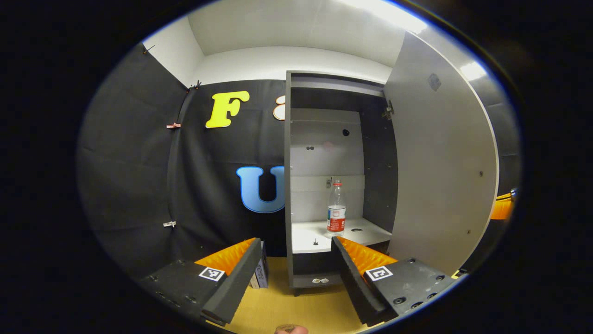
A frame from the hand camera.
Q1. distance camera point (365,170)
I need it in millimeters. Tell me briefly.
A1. The range from the camera to point (365,170) is 645 millimeters.

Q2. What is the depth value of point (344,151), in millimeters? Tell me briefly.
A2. The distance from the camera to point (344,151) is 661 millimeters.

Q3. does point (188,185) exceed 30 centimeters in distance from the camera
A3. Yes

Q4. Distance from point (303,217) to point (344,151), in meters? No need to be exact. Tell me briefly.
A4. The distance of point (344,151) from point (303,217) is about 0.39 meters.

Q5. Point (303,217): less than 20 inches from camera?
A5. No

